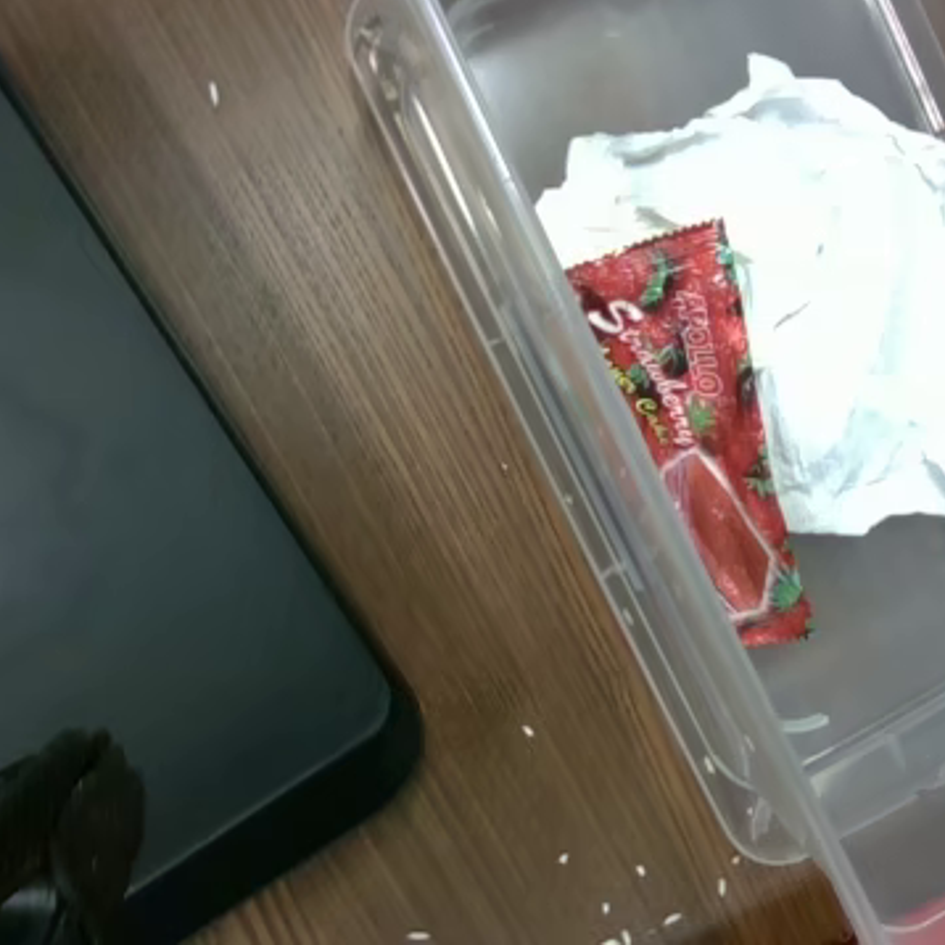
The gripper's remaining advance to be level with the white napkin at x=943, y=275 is 8.5 inches.
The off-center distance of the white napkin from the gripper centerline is 5.2 inches to the right.
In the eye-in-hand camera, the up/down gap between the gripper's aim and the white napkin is 0.2 inches up.
